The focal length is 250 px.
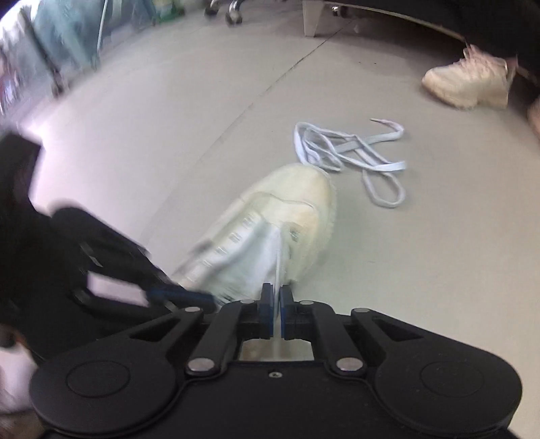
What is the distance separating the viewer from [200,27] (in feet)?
2.643

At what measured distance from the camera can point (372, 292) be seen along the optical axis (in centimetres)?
20.8

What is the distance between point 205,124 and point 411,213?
324mm

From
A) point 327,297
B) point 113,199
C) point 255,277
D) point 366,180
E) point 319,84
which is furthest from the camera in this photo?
point 319,84

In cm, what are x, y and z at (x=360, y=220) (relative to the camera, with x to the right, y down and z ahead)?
(8.7, -1.3, 24.5)

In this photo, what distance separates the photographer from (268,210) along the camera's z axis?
184 millimetres

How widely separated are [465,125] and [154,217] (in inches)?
19.66

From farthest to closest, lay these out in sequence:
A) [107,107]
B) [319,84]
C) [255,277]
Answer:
[107,107], [319,84], [255,277]

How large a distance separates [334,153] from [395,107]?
0.167m

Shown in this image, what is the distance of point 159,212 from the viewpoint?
0.285m

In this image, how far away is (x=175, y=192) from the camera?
29.7 centimetres

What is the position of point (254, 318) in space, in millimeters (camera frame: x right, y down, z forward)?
(-8, 34, 97)

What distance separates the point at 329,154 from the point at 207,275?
0.690 ft

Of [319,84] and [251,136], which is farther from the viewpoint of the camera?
[319,84]

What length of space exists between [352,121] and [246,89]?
0.688 feet

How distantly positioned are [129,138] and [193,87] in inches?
6.83

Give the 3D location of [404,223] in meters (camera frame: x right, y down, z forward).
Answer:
(0.135, -0.011, 0.236)

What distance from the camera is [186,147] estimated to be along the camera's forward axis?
34.2 cm

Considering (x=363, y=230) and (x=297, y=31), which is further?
(x=297, y=31)

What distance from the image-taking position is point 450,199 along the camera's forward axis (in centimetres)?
24.2

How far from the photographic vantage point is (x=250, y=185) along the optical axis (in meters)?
0.286

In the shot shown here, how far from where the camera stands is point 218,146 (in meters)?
0.330

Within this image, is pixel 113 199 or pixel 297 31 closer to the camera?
pixel 113 199
